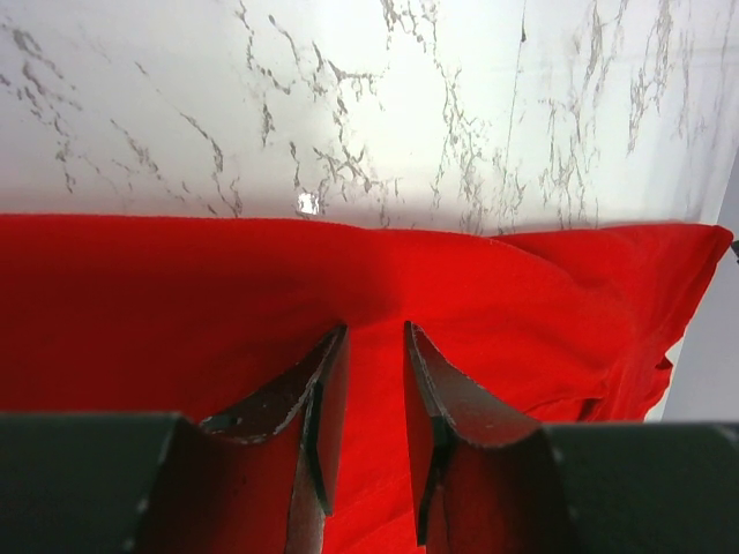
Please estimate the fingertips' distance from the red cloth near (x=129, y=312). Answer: around 7.3 centimetres
